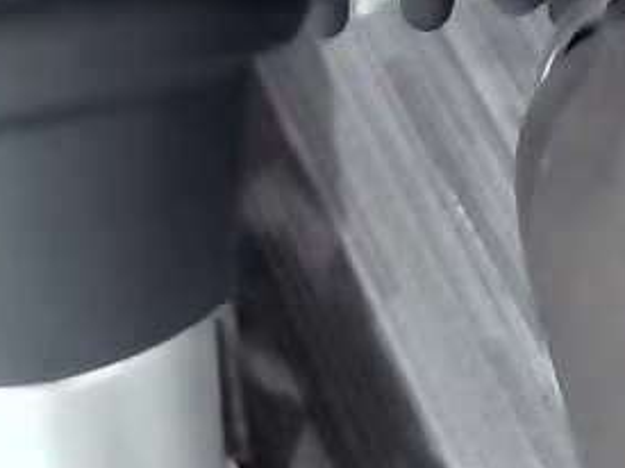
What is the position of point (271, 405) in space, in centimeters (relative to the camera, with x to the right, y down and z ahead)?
(-4.2, 17.9, 75.7)

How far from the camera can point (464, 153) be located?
1.987 ft

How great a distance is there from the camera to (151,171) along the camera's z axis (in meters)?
0.054

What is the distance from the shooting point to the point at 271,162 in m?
0.709

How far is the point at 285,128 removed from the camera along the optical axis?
0.694 m

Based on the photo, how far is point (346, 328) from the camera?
0.695 metres

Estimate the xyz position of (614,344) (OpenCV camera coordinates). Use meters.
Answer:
(0.030, 0.011, 0.067)

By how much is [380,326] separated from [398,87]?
231 mm

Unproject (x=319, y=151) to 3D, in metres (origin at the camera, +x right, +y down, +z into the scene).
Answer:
(0.007, -0.083, 0.678)

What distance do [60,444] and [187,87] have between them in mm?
31

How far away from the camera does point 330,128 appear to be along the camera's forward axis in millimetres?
668

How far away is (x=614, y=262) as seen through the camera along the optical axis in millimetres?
68

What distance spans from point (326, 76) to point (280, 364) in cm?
30.6

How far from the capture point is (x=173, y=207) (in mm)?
57

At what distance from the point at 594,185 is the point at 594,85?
1.7cm

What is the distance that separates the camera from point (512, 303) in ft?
1.991

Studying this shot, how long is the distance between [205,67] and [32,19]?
0.012 m
